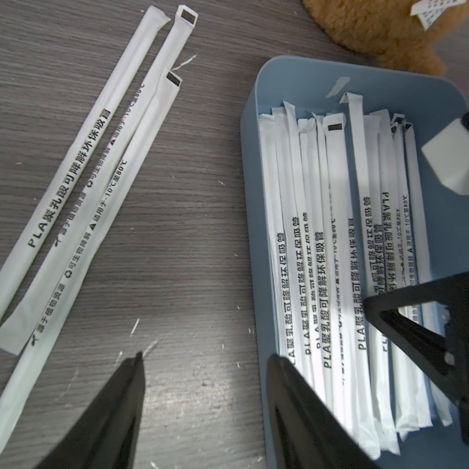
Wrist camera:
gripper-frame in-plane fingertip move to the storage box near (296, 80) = Right 6.7cm, then up 9.1cm.
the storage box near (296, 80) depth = 18.1cm.
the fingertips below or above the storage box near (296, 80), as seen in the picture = Below.
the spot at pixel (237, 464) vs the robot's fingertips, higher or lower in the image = Lower.
